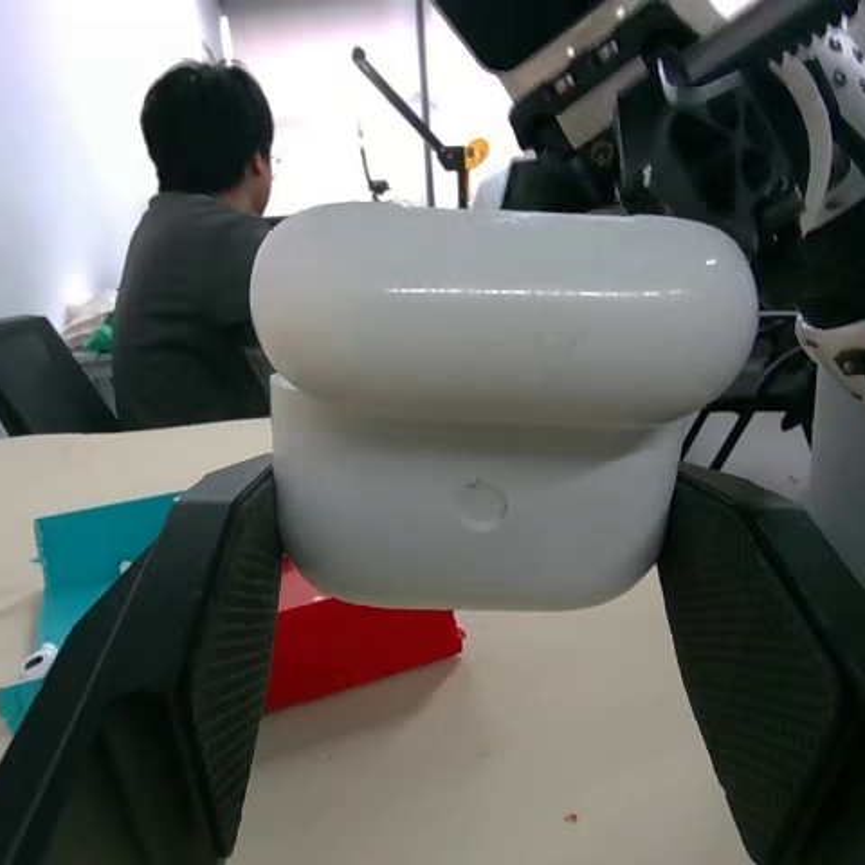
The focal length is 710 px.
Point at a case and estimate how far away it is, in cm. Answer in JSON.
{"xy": [500, 406], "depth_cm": 7.7}
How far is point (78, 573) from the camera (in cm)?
37.4
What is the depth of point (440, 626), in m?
0.30
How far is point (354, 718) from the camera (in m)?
0.28
